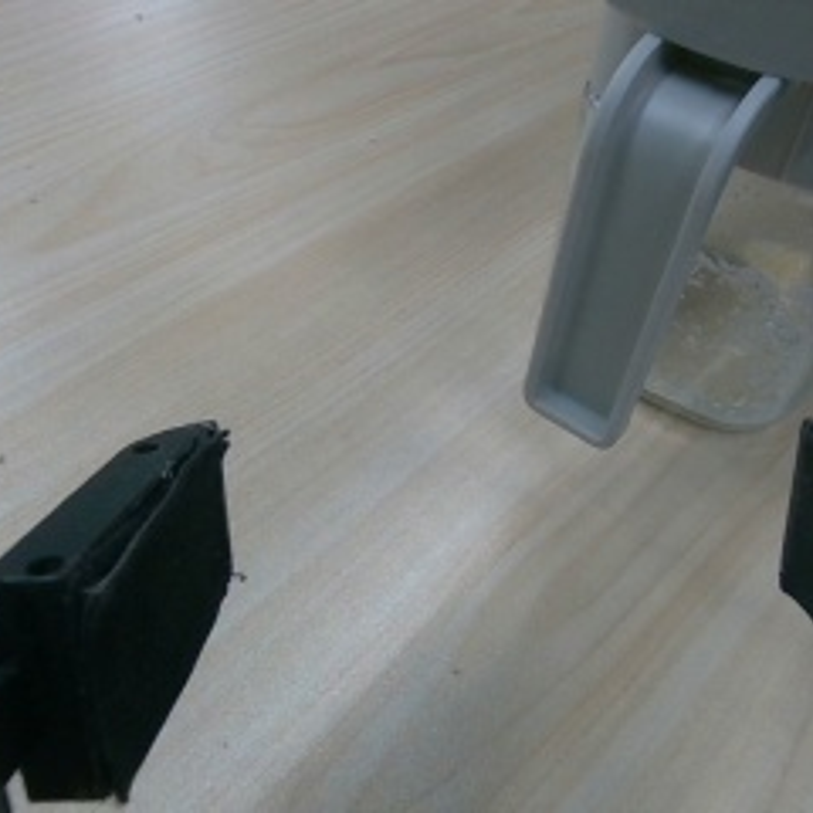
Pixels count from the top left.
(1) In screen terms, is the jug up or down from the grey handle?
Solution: down
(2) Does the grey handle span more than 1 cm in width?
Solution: yes
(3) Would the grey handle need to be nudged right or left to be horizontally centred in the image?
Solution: left
